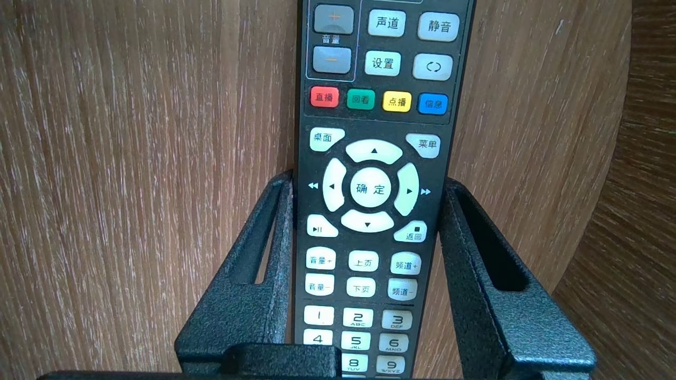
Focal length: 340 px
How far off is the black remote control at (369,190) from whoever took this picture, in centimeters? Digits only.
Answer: 10.4
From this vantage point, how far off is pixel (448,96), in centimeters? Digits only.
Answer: 9.5
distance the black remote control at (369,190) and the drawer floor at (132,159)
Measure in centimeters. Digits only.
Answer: 8.0
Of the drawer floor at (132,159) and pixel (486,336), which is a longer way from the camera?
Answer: drawer floor at (132,159)
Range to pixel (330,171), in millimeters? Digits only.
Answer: 103
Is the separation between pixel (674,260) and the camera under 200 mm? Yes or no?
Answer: Yes
